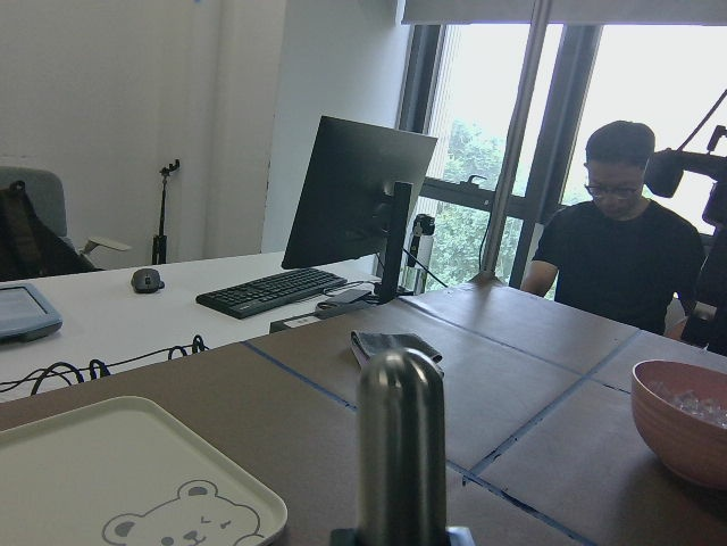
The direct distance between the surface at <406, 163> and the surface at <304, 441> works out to 0.888 metres.
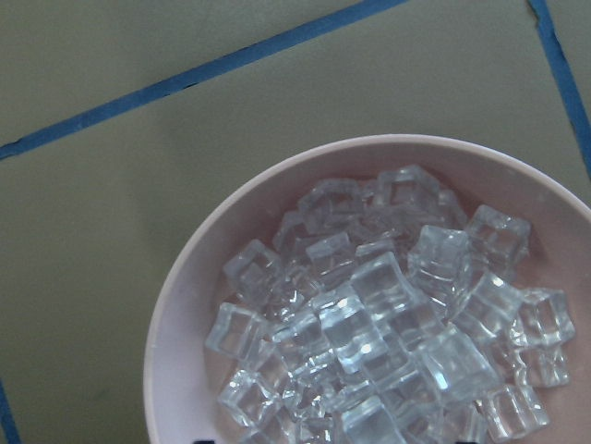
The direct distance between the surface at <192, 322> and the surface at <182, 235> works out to 0.087 metres.
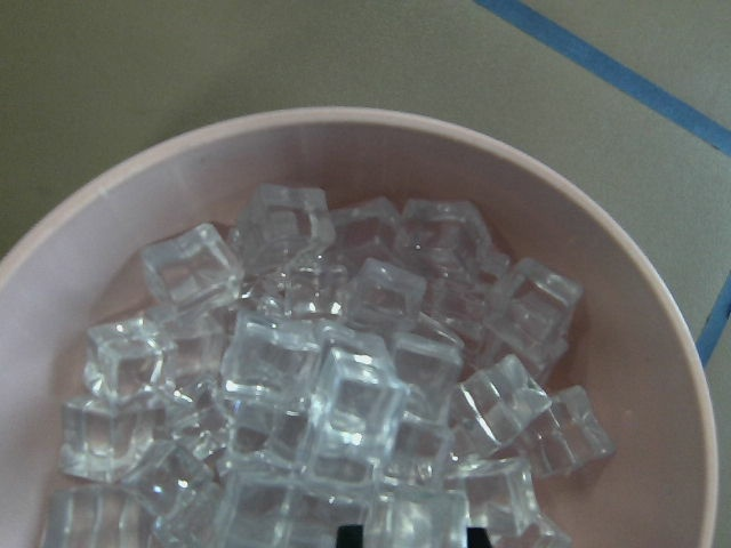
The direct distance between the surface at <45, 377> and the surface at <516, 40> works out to 0.218 metres.
